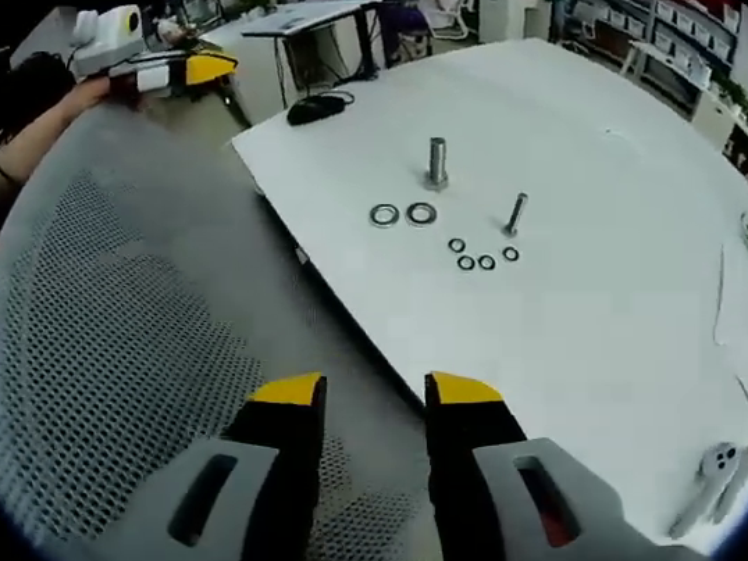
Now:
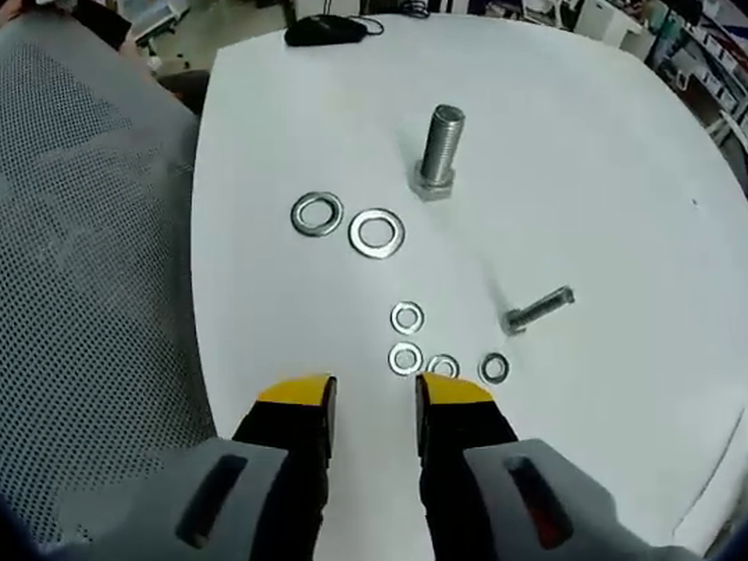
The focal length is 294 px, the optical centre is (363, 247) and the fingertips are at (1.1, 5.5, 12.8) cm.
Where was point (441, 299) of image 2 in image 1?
[469, 232]
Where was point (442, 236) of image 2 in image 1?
[457, 205]
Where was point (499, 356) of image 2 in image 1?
[511, 247]
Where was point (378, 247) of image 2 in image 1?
[426, 221]
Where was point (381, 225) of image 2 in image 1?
[421, 210]
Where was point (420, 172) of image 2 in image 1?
[430, 178]
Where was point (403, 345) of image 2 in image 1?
[461, 258]
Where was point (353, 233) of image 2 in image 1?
[409, 219]
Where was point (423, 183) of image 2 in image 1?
[434, 183]
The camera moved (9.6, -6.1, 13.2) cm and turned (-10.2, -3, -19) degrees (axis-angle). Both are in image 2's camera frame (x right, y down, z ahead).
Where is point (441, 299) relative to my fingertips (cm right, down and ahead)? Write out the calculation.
Same point in image 1: (469, 232)
Lens distortion: small
Without the rotation = (469, 232) rotated by (10.2, 3, 19) degrees = (496, 218)
Shift in y = 218 − 299 = -81 px
Pixels from centre = 218 − 247 = -29 px
Depth = (focal length × move down − pixels from centre × move ahead) ÷ shift = (294 × (-6.1) − (-29) × 13.2) ÷ (-81) = (-1793.4 − (-382.8)) ÷ (-81) = -1410.6 ÷ (-81) = 17.4 cm
Right of the camera ≈ 4.8 cm
Down from the camera ≈ 3.2 cm
From the fingertips = (right, down, depth) − fingertips = (4.8, 3.2, 17.4) − (1.1, 5.5, 12.8) = (3.7, -2.3, 4.6) cm
Between the fingers? no
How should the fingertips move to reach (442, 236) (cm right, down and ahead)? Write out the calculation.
Same point in image 1: (457, 205)
Lens distortion: too large to triangulate
Estimated depth ≈ 19.3 cm
Right of the camera ≈ 5.4 cm
Down from the camera ≈ -0.7 cm
From the fingertips = (right, down, depth) − fingertips = (5.4, -0.7, 19.3) − (1.1, 5.5, 12.8) = (4.3, -6.2, 6.5) cm
Between the fingers? no
